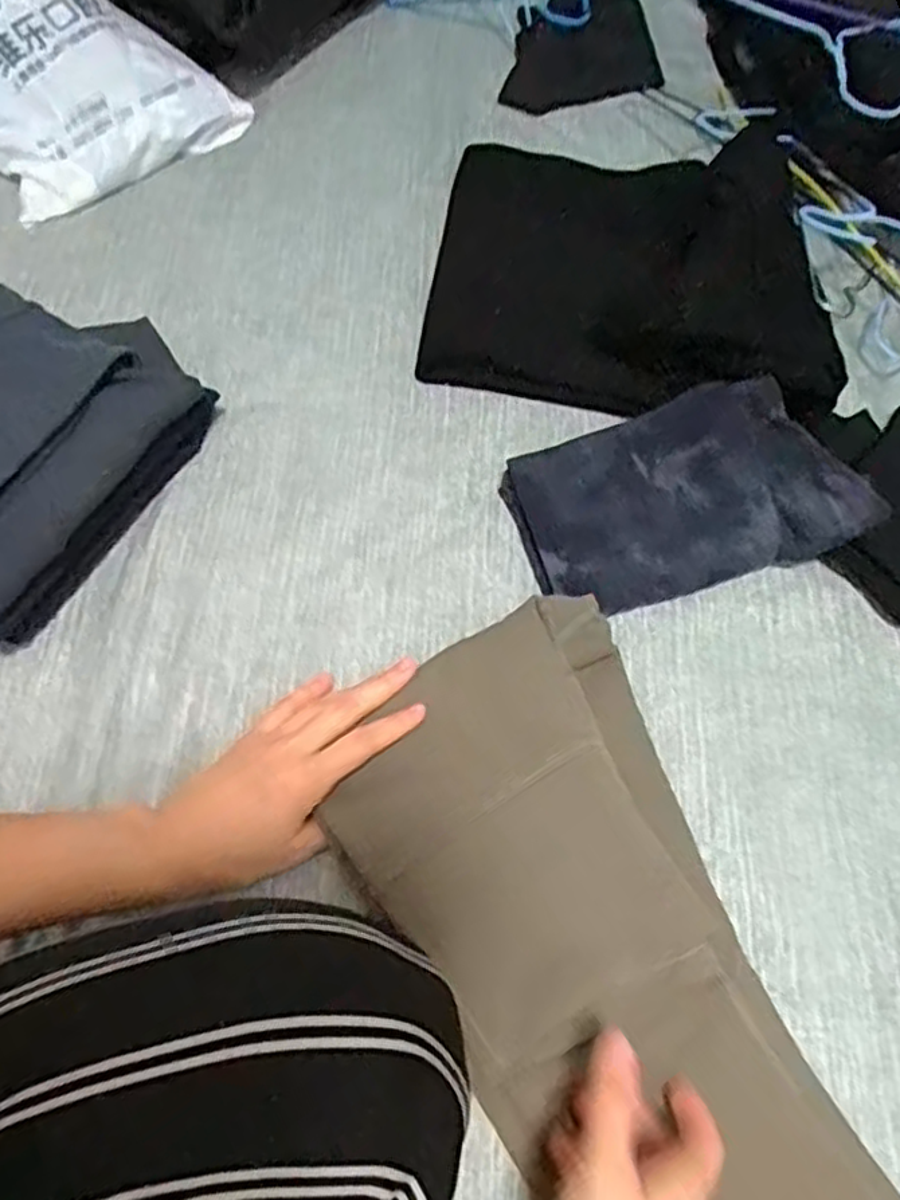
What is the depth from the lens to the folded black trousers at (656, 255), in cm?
63.7
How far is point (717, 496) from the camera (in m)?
0.531
